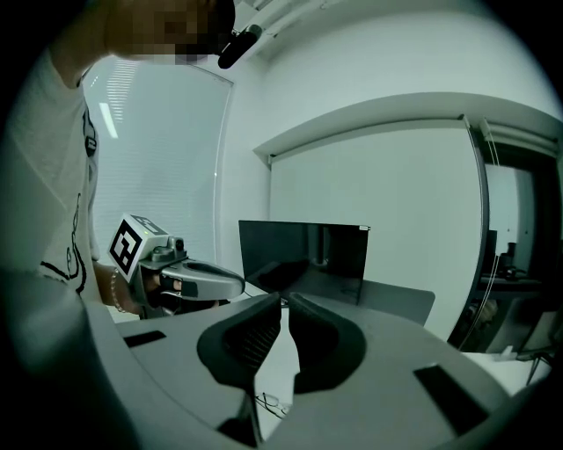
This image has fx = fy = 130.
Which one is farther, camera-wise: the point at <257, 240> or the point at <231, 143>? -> The point at <231, 143>.
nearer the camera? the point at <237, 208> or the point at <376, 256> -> The point at <376, 256>.
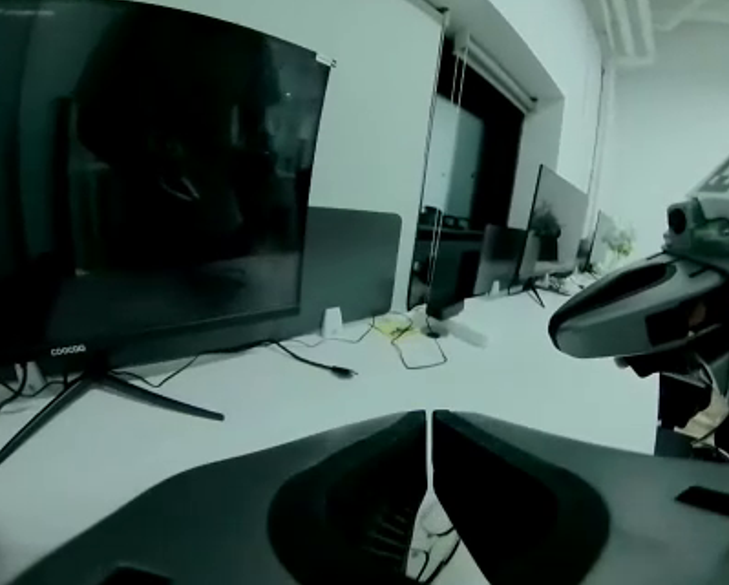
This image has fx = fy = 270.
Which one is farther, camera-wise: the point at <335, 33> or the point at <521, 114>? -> The point at <521, 114>.
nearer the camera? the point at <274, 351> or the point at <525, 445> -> The point at <525, 445>.
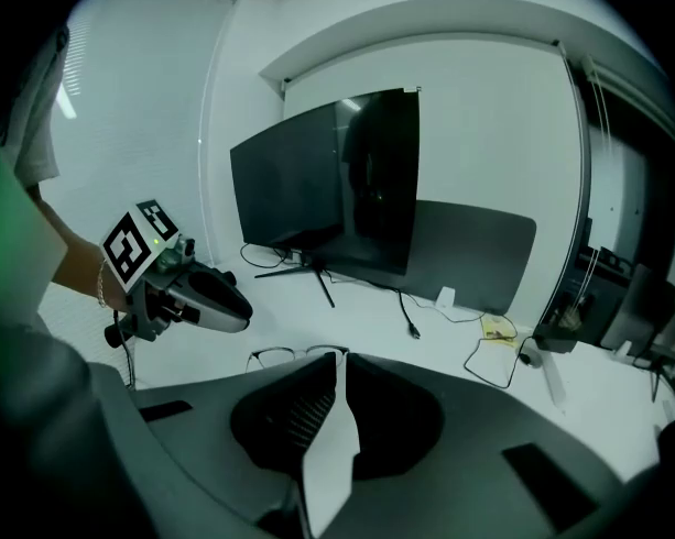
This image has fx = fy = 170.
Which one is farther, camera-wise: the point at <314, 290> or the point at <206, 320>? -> The point at <314, 290>.
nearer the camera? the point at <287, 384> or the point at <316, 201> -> The point at <287, 384>.
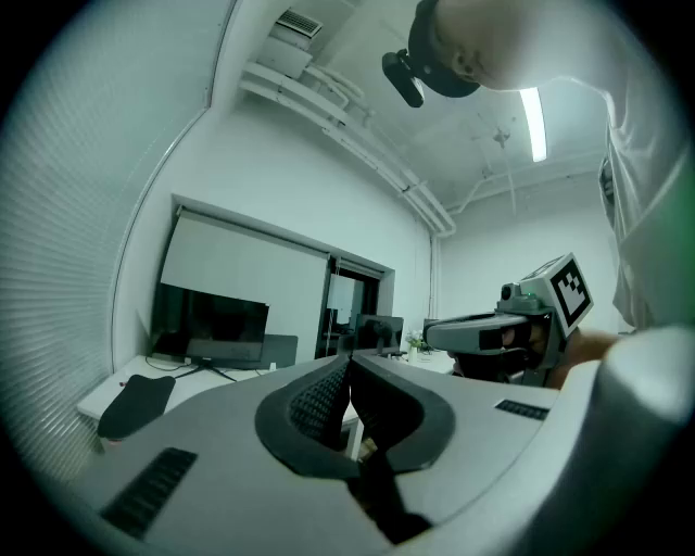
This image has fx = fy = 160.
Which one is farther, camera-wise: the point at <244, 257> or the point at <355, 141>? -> The point at <355, 141>.
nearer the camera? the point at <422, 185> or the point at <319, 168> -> The point at <319, 168>.
